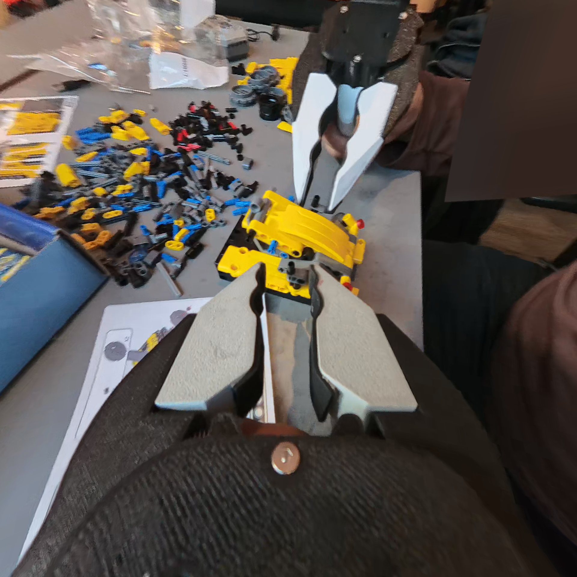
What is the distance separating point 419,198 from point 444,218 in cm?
60.6

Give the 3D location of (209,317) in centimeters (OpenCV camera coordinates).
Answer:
(-3.0, 1.1, 9.3)

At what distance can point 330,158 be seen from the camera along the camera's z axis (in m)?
0.305

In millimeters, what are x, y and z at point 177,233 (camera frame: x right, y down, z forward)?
(-103, -51, 225)

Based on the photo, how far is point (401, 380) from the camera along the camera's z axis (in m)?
0.070

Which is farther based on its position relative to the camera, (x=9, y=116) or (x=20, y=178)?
(x=9, y=116)

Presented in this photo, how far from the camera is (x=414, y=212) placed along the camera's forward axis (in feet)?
0.871

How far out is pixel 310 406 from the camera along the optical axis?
167 mm

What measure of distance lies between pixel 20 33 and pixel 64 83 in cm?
25.1

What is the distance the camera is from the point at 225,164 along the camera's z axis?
28.9 centimetres

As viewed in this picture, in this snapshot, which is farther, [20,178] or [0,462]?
[20,178]

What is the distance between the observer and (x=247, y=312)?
0.309 feet

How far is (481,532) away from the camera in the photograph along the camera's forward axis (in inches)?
1.60

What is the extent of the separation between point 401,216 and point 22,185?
1.319 ft

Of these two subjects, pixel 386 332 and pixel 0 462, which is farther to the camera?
pixel 0 462

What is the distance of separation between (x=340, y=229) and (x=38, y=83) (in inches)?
20.17

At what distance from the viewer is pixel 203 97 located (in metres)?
0.360
